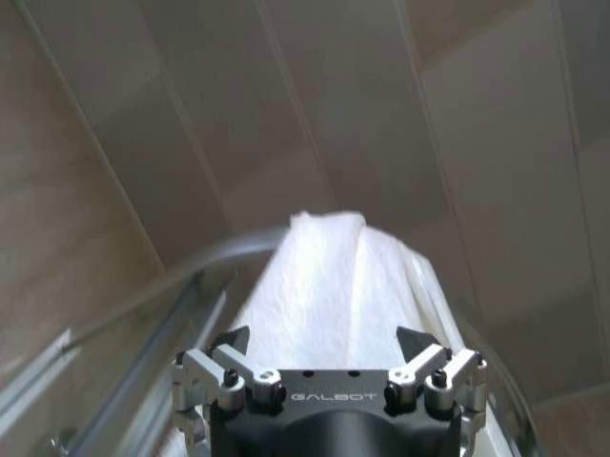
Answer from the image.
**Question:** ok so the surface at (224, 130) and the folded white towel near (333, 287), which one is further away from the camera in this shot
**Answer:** the surface at (224, 130)

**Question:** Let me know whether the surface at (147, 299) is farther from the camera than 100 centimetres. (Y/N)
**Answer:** N

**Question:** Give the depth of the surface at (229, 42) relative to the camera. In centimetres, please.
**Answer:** 78.7 centimetres

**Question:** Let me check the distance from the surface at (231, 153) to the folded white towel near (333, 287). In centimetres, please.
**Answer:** 65.1 centimetres

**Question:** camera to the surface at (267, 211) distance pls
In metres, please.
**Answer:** 0.907 metres

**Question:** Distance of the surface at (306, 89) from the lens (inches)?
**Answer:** 31.3 inches

